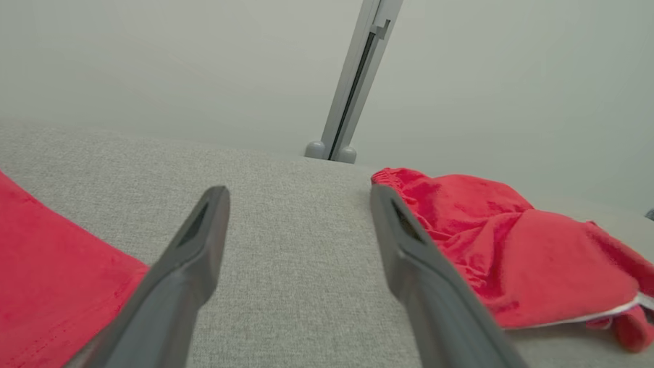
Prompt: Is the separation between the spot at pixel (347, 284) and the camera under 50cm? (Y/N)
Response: Y

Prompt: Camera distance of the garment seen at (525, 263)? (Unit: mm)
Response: Depth: 252mm.

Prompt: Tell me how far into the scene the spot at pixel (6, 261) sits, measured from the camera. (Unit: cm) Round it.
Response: 18cm from the camera.

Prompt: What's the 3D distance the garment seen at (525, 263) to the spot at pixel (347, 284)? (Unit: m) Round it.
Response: About 0.12m.

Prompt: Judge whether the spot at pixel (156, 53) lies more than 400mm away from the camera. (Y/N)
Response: Y

